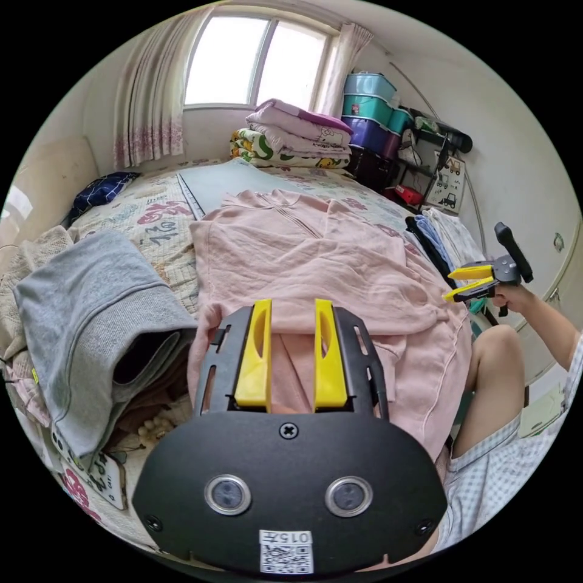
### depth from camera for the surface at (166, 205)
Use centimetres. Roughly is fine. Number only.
51

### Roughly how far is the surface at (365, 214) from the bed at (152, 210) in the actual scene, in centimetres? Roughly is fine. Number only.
95

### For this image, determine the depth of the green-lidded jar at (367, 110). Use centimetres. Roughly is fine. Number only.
Not in frame

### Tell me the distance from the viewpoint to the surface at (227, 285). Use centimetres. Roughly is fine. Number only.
28

